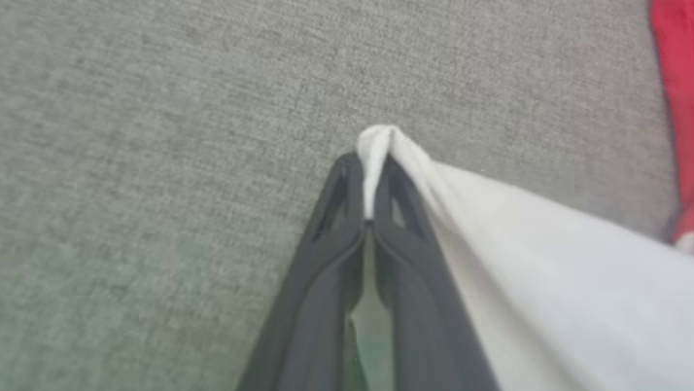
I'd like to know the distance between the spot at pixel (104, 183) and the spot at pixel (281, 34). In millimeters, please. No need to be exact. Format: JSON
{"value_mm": 53}
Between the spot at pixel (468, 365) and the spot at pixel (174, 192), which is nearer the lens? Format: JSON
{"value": "spot at pixel (468, 365)"}
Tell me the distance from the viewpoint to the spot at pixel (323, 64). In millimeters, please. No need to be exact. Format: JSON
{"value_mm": 117}
